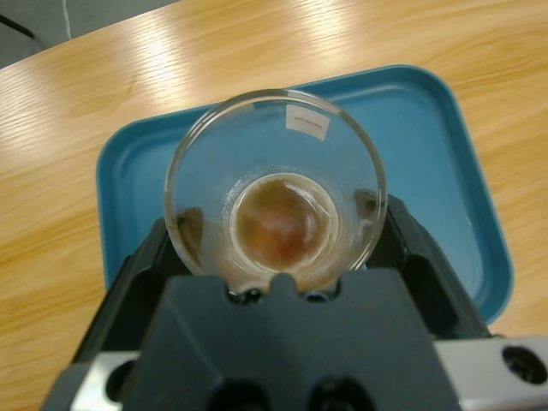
**Question:** distance from camera to the point at (275, 50)?
**Answer:** 0.189 metres

**Question:** Measure the point at (516, 142) to the teal tray at (445, 154), straight line.
**Answer:** 0.051 metres

**Question:** From the viewpoint of this shot, is the point at (299, 69) under 0.075 metres away? (yes/no)
**Answer:** no

**Question:** Checking: how far is the teal tray at (445, 154) from my camera right now?
**Answer:** 0.166 metres

**Question:** I'm trying to tell which is farther from the camera, the point at (516, 142) or the point at (246, 19).
**Answer:** the point at (246, 19)

